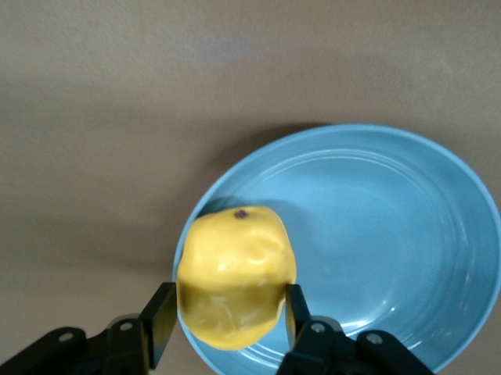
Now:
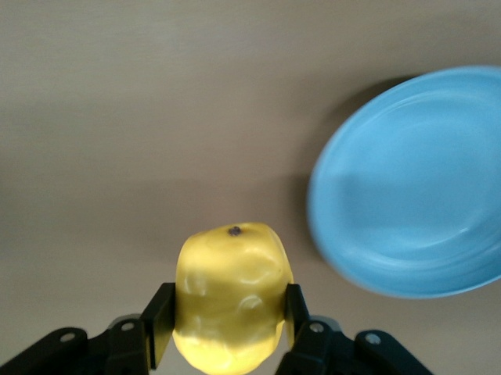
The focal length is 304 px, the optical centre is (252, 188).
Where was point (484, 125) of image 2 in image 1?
[396, 200]
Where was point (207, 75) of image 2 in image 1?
[39, 62]
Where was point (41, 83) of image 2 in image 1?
out of view
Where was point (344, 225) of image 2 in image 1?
hidden
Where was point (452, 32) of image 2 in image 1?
[369, 78]
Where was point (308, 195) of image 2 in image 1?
[172, 254]
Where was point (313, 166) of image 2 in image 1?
[182, 217]
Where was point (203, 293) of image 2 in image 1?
moved
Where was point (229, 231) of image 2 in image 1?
moved
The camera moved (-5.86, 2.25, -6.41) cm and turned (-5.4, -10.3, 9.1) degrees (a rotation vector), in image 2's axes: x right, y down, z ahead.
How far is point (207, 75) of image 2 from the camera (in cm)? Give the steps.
In image 1: (39, 62)
Lens distortion: small
Without the rotation = (39, 62) rotated by (5.4, 10.3, -9.1) degrees = (89, 72)
Shift in x = 89 - 207 = -118 px
Pixels from centre = 89 - 252 = -163 px
Depth = (focal length × move right - pixels from centre × move ahead) / shift = (304 × (-5.86) - (-163) × (-6.41)) / (-118) = (-1781.44 - 1044.83) / (-118) = -2826.27 / (-118) = 24.0 cm
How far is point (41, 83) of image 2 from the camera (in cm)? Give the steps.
In image 1: out of view, so can't triangulate
Estimated depth ≈ 25.1 cm
